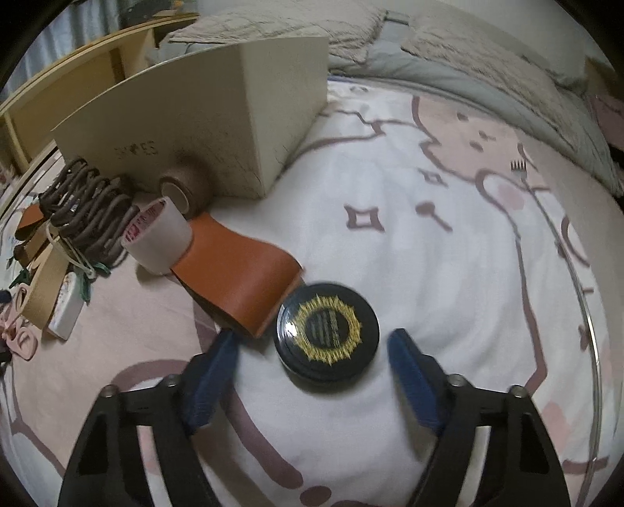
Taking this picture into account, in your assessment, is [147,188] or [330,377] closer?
[330,377]

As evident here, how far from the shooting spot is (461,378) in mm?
72

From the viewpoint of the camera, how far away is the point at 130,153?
0.146 meters

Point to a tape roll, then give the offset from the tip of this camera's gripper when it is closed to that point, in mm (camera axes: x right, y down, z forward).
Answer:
(156, 234), offset (-90, -56, -16)

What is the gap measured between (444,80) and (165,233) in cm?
75.1

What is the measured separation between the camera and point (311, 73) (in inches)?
7.62

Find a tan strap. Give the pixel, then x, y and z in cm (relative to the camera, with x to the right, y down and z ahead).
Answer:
(238,277), at (-3.7, 0.4, 11.2)

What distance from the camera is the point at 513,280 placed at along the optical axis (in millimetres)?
132

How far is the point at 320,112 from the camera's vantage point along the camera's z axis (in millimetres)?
272

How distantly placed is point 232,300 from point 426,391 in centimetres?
8.9

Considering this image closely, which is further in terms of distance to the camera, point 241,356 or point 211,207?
point 211,207

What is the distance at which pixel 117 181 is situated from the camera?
161mm

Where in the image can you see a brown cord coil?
(89,202)

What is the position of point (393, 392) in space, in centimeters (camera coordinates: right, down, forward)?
(3.8, 5.9, 10.0)

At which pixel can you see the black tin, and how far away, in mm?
(327, 331), 102 mm

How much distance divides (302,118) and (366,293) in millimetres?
187

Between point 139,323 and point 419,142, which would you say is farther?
point 419,142

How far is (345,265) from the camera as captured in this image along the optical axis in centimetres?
13.9

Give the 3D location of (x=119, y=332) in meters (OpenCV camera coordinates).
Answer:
(-0.118, 0.039, 0.107)

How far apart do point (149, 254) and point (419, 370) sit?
5.91 inches

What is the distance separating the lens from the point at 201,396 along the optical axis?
70 mm
